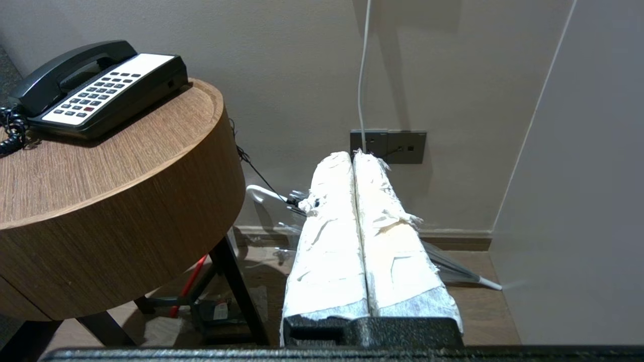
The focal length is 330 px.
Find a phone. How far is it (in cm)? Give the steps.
Position in the image: (101, 82)
Edge pixels: (28, 127), (148, 54)
Span in the image = √((148 - 28)² + (127 - 54)²) = 140 px
Actual span ≈ 20.7 cm
Depth = focal length · actual span / span in the image = 330 · 20.7 / 140 = 48.8 cm
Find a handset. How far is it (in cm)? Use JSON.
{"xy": [36, 93], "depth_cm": 43.7}
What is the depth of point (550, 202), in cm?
61.8
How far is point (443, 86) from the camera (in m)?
0.655
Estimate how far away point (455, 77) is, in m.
0.641
